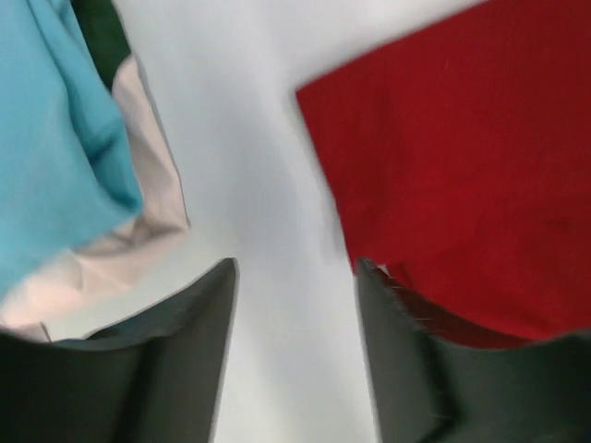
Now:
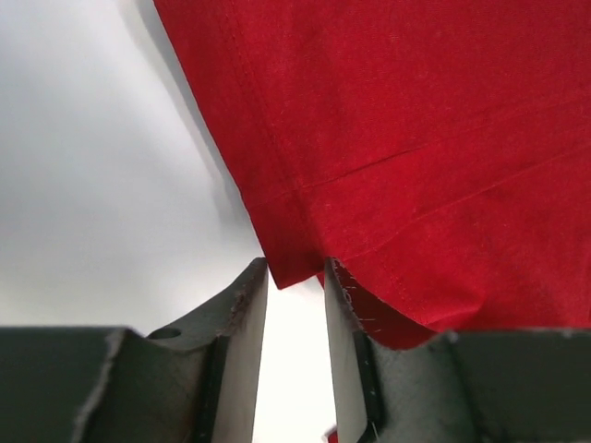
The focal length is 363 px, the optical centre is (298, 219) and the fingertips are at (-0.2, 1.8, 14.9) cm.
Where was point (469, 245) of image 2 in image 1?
[535, 273]
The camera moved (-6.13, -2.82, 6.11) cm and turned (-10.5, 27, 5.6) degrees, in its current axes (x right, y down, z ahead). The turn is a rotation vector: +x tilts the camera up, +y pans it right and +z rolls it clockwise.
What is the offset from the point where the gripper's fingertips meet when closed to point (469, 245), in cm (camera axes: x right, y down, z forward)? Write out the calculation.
Same point in image 1: (535, 273)
Lens distortion: small
Without the rotation = (535, 273) rotated by (10.5, -27, -5.6) degrees = (337, 190)
Shift in x = 337 - 469 = -132 px
Pixels from centre = 337 - 298 = 39 px
Depth = (focal length * move right - pixels from centre * move ahead) / shift = (363 * (-6.13) - 39 * 6.11) / (-132) = (-2225.19 - 238.29) / (-132) = -2463.48 / (-132) = 18.7 cm
Right of the camera = (x - centre x) * depth / focal length = (469 - 298) * 18.7 / 363 = 8.8 cm
Down from the camera = (y - centre y) * depth / focal length = (245 - 219) * 18.7 / 363 = 1.3 cm
From the fingertips = (right, down, depth) - fingertips = (8.8, 1.3, 18.7) - (-0.2, 1.8, 14.9) = (9.0, -0.5, 3.8) cm
Between the fingers? no
